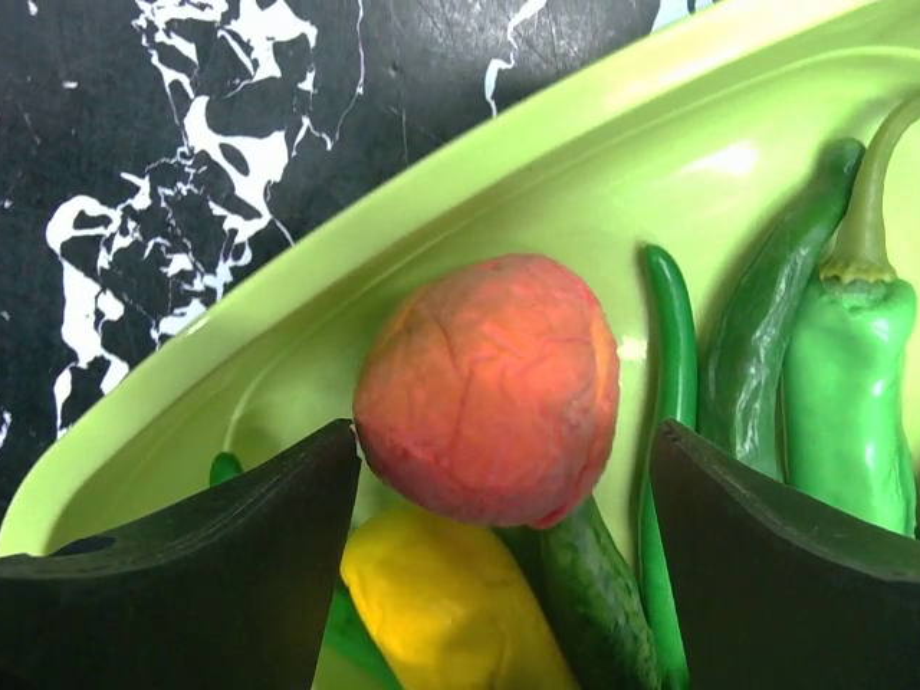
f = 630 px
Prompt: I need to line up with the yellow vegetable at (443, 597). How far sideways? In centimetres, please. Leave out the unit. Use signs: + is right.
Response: -1.6

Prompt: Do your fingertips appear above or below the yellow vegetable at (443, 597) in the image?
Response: above

